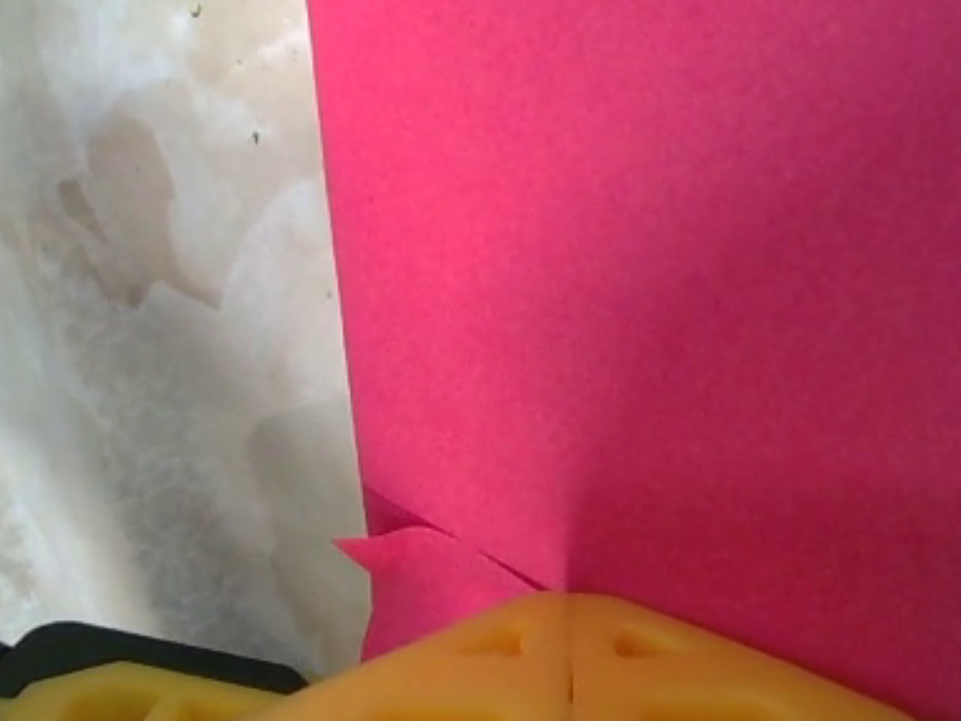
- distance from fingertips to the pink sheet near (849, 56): 6.2 cm.
